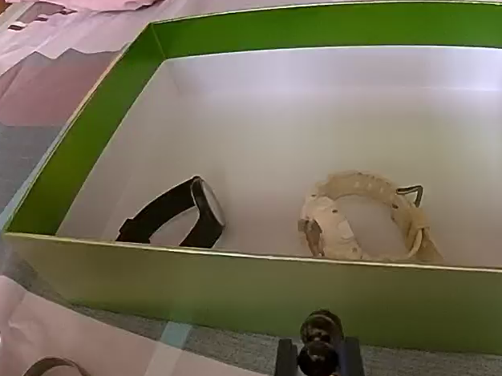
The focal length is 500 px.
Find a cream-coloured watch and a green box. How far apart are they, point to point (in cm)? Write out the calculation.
Cream-coloured watch: at (329, 237), depth ≈ 23.3 cm
Green box: at (401, 306), depth ≈ 19.7 cm
Offset across the image ≈ 3.9 cm
Depth offset = 23.3 - 19.7 = 3.6 cm
Total distance = √(offset across the image² + depth offset²) = √(3.9² + 3.6²) = 5.3 cm
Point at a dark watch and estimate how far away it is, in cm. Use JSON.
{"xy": [192, 194], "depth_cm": 27.4}
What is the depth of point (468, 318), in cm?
19.4
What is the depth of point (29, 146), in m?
0.398
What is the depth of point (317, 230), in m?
0.243
